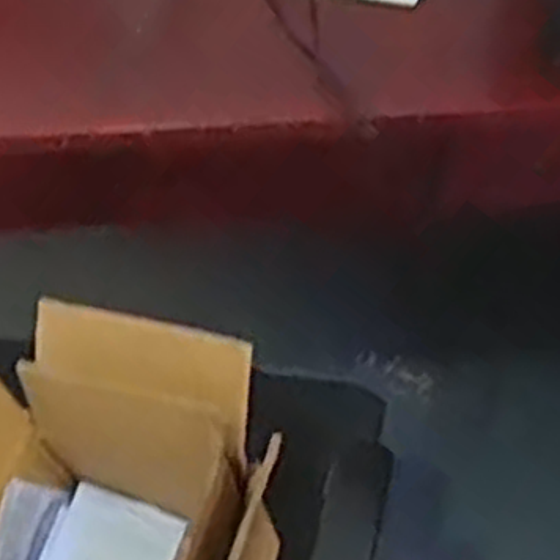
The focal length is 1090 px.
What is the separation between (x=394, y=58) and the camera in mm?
853

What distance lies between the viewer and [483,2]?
836mm

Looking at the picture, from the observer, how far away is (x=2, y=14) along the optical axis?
945 millimetres

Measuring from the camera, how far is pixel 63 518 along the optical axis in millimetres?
845

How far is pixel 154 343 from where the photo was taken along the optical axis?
2.416ft

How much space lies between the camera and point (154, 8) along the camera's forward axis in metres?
0.923

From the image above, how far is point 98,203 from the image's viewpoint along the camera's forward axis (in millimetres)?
887
